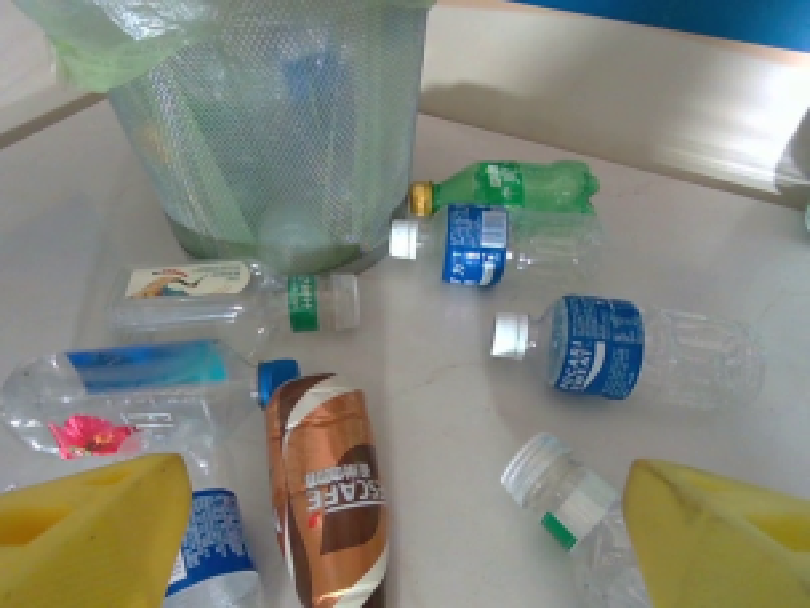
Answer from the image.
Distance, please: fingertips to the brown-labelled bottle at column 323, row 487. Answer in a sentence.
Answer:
The brown-labelled bottle at column 323, row 487 lies roughly 15.6 centimeters from the fingertips.
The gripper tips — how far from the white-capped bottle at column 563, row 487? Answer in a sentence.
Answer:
From the fingertips, the distance to the white-capped bottle at column 563, row 487 comes to 18.7 centimeters.
